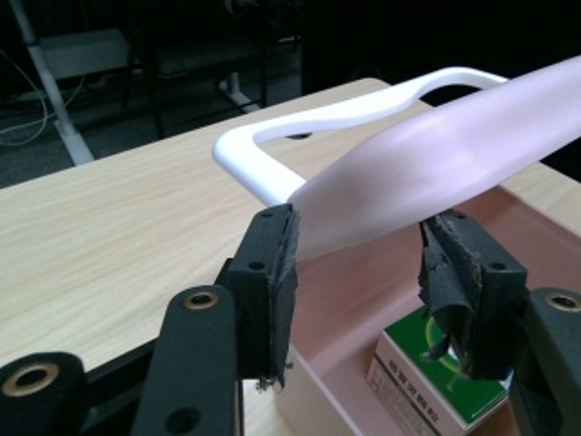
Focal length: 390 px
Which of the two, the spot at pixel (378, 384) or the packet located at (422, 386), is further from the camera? The farther one is the spot at pixel (378, 384).
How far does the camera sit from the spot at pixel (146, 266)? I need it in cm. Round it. Close to 40 cm.
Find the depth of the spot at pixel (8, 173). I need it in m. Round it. It's about 1.53 m away.
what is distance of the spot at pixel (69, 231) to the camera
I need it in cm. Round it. Depth: 43 cm.
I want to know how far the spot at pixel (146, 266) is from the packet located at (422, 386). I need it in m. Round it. About 0.28 m.
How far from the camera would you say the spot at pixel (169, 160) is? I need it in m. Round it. Maybe 0.53 m.
